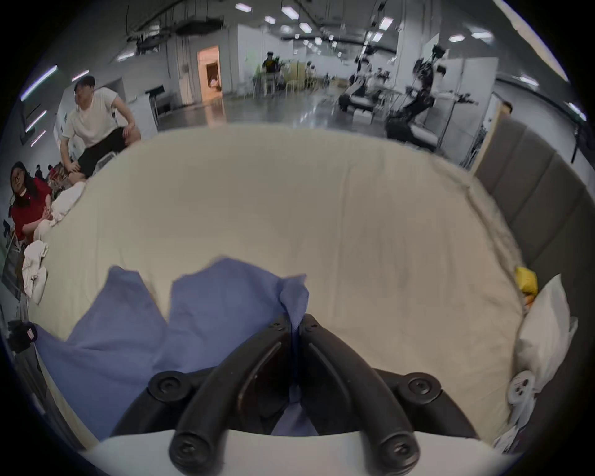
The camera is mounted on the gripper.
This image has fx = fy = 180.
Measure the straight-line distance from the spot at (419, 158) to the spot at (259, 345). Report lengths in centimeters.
about 65.3 centimeters
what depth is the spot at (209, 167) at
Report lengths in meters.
about 0.374 meters
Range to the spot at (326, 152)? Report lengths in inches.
about 16.5 inches
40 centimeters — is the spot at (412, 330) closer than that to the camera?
yes
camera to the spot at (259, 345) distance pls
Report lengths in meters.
about 0.072 meters
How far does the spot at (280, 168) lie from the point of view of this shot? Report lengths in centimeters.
about 36.2 centimeters
